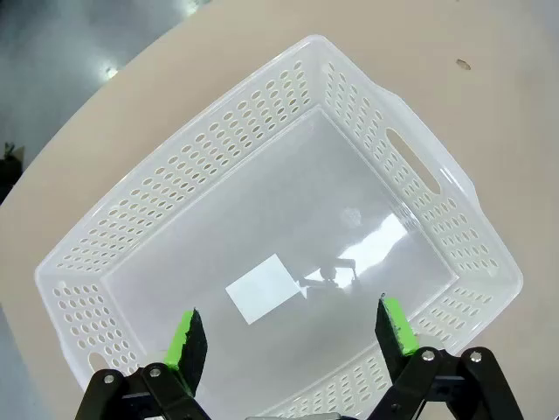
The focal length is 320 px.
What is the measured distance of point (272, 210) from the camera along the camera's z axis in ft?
0.828

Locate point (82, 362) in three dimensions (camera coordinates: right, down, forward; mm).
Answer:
(-149, 112, 189)

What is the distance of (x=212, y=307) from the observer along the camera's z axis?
248 millimetres

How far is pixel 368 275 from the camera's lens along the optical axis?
23.4cm

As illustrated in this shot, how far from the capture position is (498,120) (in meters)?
0.232

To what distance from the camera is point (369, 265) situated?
234mm

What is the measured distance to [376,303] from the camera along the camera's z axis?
0.230 m

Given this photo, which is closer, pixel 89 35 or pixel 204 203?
pixel 204 203

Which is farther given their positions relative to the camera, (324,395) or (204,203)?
(204,203)

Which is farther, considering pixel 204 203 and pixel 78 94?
pixel 78 94

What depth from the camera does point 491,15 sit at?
0.245 metres

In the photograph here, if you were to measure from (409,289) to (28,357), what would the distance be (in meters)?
0.433

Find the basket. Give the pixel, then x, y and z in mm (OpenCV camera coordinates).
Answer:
[217, 148], at (-46, -50, 231)

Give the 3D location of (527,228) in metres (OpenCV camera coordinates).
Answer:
(0.217, 0.012, 0.215)

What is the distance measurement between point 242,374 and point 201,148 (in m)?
0.182

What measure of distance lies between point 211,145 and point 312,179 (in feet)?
0.273

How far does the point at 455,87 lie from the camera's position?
0.795 ft

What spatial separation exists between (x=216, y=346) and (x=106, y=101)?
0.904 ft
